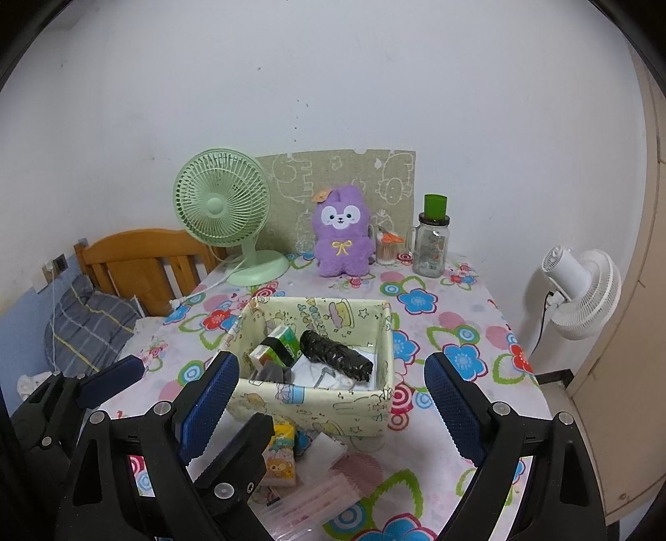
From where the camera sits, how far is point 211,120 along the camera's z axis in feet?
1.798

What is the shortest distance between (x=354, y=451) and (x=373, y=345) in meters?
0.159

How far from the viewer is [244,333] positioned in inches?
12.64

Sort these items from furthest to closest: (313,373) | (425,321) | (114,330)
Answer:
(114,330) > (425,321) > (313,373)

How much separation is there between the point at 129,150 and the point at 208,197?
0.569 metres

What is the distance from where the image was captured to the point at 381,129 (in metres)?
0.534

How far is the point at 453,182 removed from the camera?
1.884 ft

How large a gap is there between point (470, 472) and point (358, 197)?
0.589 metres

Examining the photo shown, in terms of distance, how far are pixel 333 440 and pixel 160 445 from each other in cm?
23.4

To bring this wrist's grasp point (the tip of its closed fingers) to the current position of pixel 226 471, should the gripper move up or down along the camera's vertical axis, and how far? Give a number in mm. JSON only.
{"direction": "down", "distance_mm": 28}

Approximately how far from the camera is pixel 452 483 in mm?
193

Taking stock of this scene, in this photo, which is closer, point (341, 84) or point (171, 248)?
point (341, 84)

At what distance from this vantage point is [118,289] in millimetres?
880

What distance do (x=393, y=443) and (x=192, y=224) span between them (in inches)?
21.03

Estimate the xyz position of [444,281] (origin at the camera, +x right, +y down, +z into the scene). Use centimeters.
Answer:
(25.9, -0.8, 54.8)

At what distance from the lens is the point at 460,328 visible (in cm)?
41.0

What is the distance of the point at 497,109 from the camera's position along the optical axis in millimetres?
443

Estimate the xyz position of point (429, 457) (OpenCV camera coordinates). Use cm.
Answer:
(11.2, 19.6, 22.8)

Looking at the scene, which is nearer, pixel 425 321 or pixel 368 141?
pixel 425 321

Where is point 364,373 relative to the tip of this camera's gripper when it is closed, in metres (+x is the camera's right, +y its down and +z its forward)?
(0.036, 0.063, 0.149)

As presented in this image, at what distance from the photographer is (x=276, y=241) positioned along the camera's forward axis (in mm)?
724

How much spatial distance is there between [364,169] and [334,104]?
0.615 ft

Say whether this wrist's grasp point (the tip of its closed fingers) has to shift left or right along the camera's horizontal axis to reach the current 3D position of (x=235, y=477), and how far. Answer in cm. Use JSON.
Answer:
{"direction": "left", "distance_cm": 3.5}

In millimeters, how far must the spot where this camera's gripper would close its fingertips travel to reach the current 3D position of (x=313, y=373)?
204

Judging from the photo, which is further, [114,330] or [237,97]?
[114,330]

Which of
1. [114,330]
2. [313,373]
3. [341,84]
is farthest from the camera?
[114,330]

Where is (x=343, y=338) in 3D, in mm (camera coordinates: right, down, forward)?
(18, 77, 365)
